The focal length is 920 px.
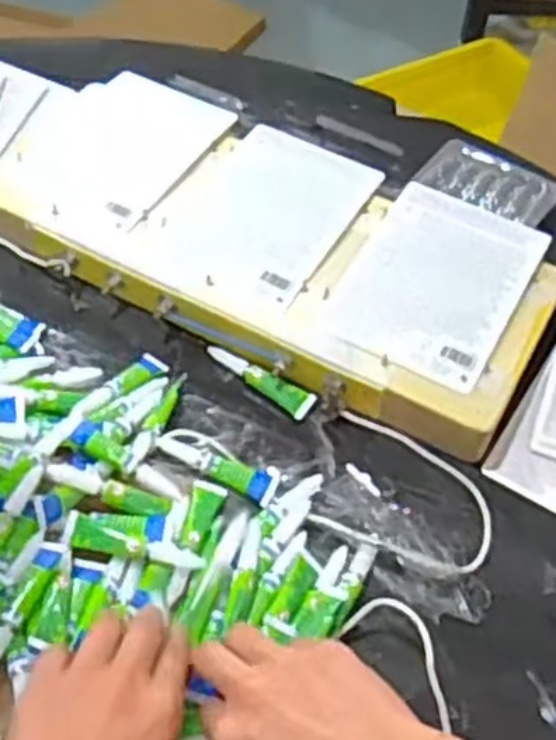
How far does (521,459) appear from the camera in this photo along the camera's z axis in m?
0.612

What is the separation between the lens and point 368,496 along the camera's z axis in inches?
23.15

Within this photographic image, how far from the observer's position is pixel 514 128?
4.806 feet

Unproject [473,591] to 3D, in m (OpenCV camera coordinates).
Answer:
(0.115, 0.130, 0.556)

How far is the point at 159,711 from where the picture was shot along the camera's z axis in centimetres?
41.7

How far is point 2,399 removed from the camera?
1.919ft

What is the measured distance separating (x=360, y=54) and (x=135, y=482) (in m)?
1.861

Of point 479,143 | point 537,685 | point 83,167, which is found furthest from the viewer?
point 479,143

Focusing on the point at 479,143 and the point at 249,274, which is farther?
the point at 479,143

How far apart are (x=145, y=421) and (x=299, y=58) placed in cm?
178.4

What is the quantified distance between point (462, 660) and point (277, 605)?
0.357 ft

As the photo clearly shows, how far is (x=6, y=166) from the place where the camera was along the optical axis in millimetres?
711

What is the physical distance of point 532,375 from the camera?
64.8 centimetres

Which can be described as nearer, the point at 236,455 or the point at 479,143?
the point at 236,455

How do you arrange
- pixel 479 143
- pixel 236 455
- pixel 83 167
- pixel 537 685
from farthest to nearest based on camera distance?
pixel 479 143
pixel 83 167
pixel 236 455
pixel 537 685

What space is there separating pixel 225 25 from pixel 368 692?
204.8cm

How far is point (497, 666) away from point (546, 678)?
1.09 inches

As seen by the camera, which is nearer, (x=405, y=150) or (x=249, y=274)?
(x=249, y=274)

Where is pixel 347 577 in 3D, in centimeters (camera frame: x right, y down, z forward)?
(4.0, 12.0, 54.5)

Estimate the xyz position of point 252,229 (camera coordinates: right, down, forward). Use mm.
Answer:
(-19, -103, 673)

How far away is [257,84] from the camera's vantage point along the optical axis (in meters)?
0.870

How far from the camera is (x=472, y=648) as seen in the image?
21.14 inches

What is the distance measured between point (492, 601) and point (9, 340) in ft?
1.173
